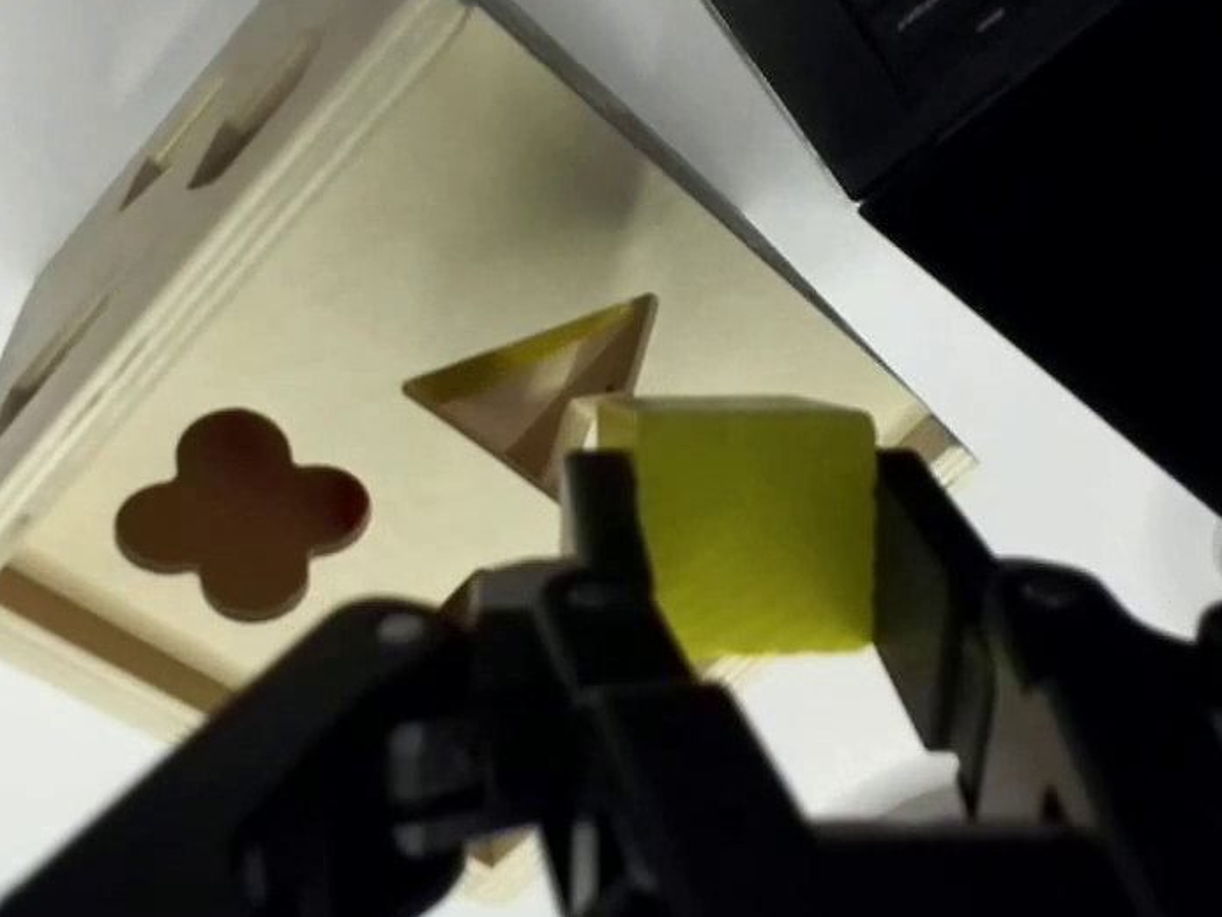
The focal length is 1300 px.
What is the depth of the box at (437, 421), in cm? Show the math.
Actual size ~ 14.2 cm
Edges: (155, 732), (672, 163)
Size in pixels = sqrt((672 - 155)**2 + (732 - 163)**2) = 769 px
Depth = focal length * actual size / size in pixels = 1300 * 14.2 / 769 = 24.0 cm
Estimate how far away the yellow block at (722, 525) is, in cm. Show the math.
Actual size ~ 3.2 cm
Edges: (722, 398), (722, 656)
Size in pixels = 656 - 398 = 258 px
Depth = focal length * actual size / size in pixels = 1300 * 3.2 / 258 = 16.1 cm
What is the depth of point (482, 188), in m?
0.216
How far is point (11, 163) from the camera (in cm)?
33.3
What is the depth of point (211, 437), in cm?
23.1
